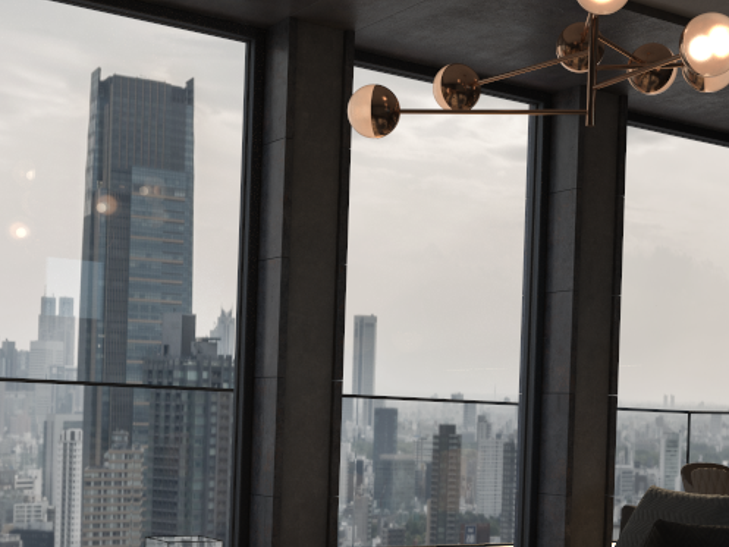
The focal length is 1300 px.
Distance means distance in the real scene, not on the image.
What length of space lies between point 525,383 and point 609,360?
0.52m

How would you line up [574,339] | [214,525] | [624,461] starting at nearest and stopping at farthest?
1. [214,525]
2. [574,339]
3. [624,461]

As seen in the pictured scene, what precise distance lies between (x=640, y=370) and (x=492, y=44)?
2.42 m

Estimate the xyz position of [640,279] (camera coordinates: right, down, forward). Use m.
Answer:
(1.76, 0.04, 8.24)

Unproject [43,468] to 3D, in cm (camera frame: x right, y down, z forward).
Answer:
(-151, 92, 615)

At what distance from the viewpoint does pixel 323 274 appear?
22.0 feet

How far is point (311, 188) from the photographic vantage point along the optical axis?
22.1 feet

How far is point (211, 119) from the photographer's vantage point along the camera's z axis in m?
6.76

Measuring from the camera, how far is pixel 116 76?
6517 mm

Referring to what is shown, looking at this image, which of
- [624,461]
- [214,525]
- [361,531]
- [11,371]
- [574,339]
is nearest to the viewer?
[11,371]

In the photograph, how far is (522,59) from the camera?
7239 mm

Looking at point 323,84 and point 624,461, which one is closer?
point 323,84

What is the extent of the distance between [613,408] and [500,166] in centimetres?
158

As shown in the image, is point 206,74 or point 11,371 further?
point 206,74

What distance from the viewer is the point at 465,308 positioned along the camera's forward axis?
7501 millimetres

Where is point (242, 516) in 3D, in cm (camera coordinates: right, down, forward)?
(-63, 125, 661)

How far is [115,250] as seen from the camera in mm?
6430

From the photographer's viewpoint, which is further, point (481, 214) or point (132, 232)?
point (481, 214)

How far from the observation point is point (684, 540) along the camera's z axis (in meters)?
3.04

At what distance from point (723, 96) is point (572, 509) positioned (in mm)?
2620

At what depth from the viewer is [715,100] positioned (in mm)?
7888

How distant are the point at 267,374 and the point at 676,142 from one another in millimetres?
3439

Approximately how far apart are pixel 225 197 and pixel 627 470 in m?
3.16
